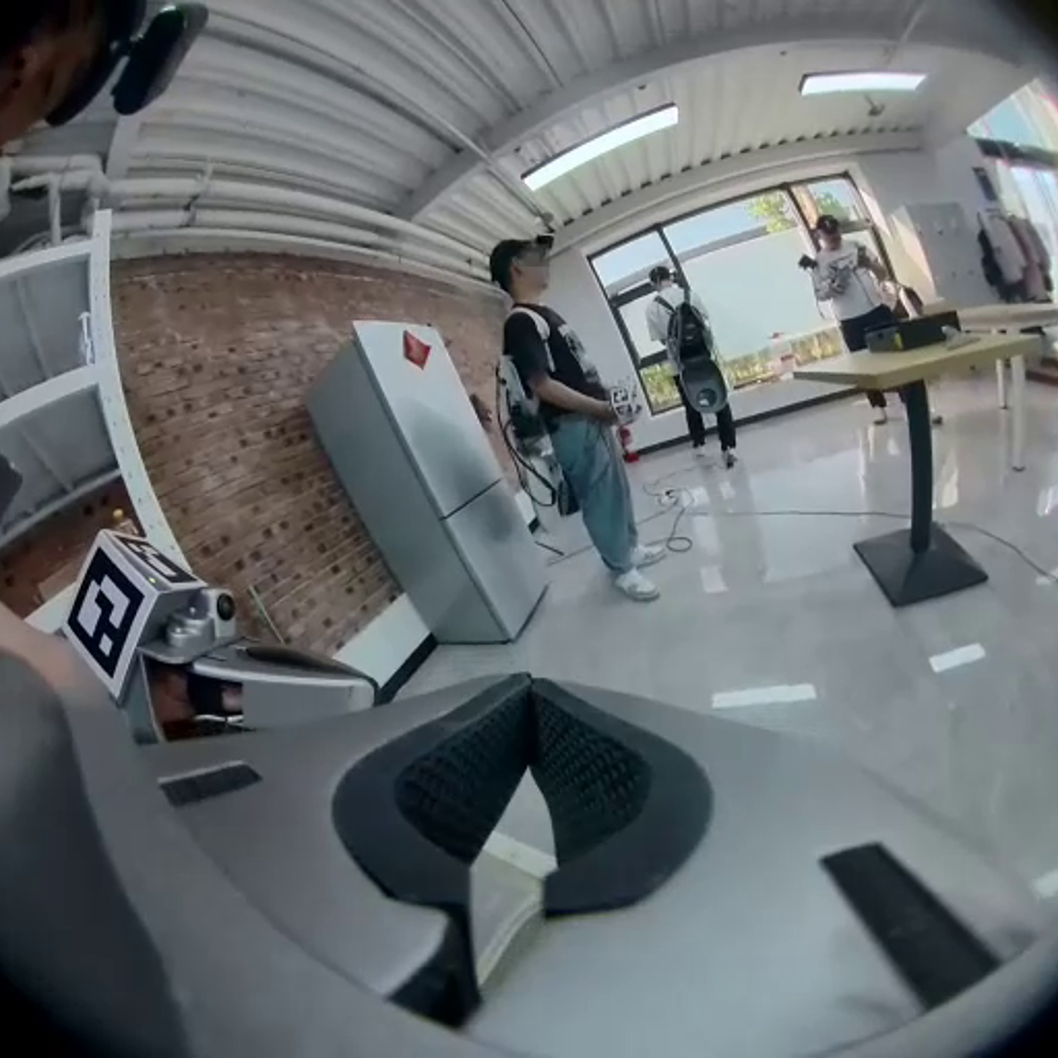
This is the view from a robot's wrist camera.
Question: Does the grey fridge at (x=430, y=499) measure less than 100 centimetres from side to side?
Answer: yes

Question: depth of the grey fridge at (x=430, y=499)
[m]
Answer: 1.149

